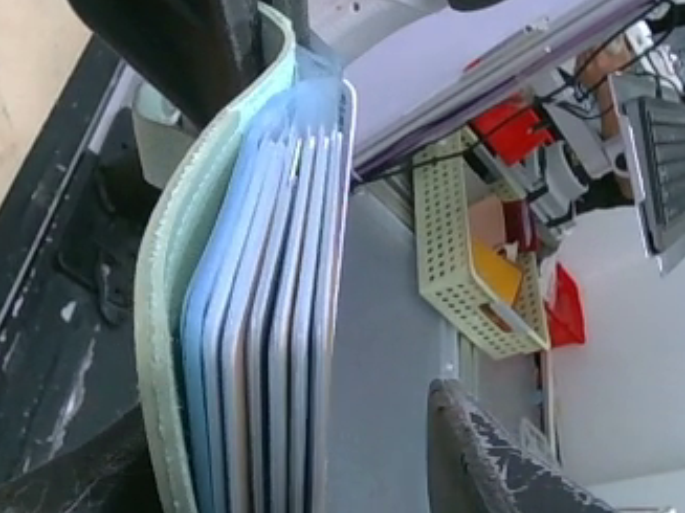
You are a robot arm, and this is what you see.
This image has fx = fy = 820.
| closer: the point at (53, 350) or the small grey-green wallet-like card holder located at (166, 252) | small grey-green wallet-like card holder located at (166, 252) |
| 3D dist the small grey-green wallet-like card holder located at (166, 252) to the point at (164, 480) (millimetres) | 27 |
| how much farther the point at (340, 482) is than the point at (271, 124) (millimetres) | 630 |
